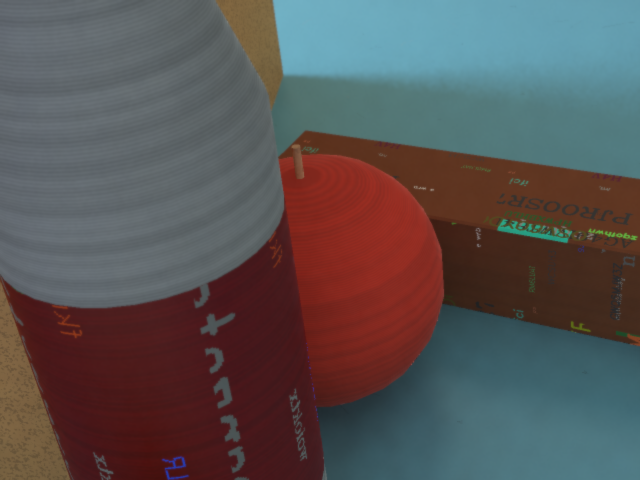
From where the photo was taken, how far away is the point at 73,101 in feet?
0.553

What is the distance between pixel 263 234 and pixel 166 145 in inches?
1.22

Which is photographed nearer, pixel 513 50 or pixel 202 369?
pixel 202 369

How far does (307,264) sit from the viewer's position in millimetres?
280

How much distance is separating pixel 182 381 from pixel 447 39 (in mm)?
394

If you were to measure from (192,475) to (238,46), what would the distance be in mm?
88

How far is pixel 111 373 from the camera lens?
0.638ft

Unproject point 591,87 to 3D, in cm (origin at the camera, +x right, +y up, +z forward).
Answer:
(13.0, 7.3, 48.8)

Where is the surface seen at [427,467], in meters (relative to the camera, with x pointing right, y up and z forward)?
(0.031, -0.067, 0.298)

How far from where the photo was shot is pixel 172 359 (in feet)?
0.634

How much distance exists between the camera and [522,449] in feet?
0.985

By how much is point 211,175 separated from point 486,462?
0.156 metres

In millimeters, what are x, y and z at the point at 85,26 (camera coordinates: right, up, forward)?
(-38, 35, 166)

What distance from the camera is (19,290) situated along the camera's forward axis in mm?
193

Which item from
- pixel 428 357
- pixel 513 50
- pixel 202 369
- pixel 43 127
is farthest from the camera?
pixel 513 50

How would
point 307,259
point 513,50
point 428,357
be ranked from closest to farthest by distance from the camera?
point 307,259
point 428,357
point 513,50

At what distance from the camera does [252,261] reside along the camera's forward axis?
19.5cm

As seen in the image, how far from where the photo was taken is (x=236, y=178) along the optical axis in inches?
7.26

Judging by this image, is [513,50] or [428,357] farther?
[513,50]

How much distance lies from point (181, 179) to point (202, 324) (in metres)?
0.031

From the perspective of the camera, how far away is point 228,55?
184mm

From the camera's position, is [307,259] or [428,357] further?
[428,357]
